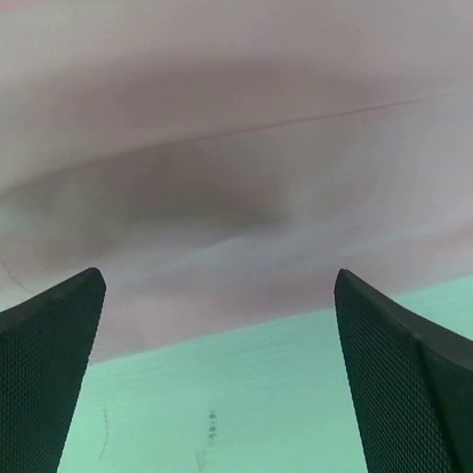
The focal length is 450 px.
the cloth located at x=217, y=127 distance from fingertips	58 mm
